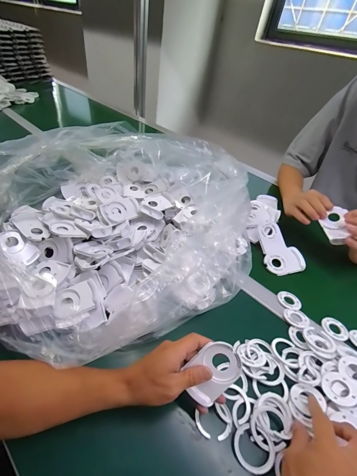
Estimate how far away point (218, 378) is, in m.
0.33
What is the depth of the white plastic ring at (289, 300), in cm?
49.6
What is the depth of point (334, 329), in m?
0.46
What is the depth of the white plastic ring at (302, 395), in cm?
36.1
